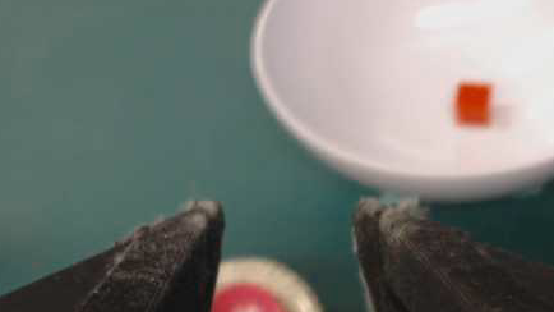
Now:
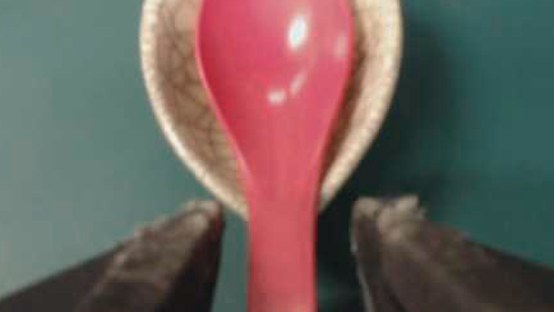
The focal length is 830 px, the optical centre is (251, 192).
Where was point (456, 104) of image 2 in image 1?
out of view
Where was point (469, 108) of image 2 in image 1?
out of view
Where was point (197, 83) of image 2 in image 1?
out of view
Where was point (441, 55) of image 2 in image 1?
out of view
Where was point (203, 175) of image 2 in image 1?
out of view
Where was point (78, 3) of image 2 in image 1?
hidden
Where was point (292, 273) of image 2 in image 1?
out of view
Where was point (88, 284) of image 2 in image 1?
on the gripper
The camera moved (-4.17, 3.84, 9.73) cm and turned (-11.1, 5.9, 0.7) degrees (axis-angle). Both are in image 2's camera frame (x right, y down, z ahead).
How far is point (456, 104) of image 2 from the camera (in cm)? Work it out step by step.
Match in image 1: out of view, so can't triangulate
Depth by eye ≈ 21.7 cm
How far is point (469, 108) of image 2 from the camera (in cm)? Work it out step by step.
Match in image 1: out of view, so can't triangulate
Depth by eye ≈ 21.6 cm
